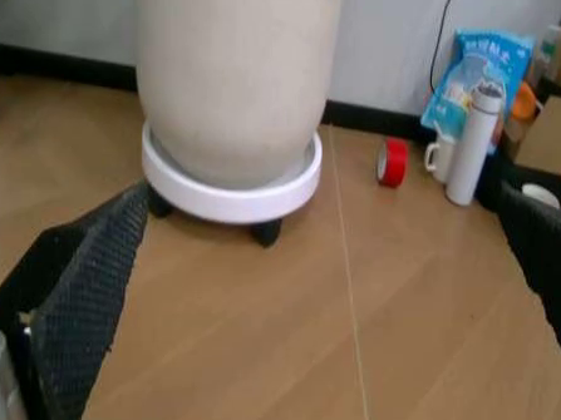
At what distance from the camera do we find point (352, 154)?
1.131m

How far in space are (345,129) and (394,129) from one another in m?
0.150

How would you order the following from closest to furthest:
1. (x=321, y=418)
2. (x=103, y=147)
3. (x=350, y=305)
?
(x=321, y=418), (x=350, y=305), (x=103, y=147)

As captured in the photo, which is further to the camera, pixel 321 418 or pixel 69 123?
pixel 69 123

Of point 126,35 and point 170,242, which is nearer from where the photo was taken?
point 170,242

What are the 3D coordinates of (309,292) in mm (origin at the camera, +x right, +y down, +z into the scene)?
(53, 114, 750)

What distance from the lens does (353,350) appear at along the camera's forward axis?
2.217 ft

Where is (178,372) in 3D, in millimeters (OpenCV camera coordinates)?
(-149, 180, 601)

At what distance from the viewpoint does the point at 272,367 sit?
63.1 centimetres

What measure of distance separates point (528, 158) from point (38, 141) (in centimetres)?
117.8

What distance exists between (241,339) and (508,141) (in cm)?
75.5

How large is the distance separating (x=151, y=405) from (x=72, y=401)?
534mm

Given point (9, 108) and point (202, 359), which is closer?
point (202, 359)

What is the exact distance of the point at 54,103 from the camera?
1.107m

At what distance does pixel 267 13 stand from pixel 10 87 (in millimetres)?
918

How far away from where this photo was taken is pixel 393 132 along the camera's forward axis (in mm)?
1243

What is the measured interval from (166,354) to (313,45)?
0.433 m

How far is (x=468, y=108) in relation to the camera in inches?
40.26

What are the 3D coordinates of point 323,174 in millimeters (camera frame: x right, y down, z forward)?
(108, -67, 1034)

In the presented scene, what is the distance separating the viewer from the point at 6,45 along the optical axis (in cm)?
116.2

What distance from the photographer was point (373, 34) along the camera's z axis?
1.134 meters

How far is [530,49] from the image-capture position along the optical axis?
1.013 m

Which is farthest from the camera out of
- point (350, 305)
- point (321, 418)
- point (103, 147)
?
point (103, 147)
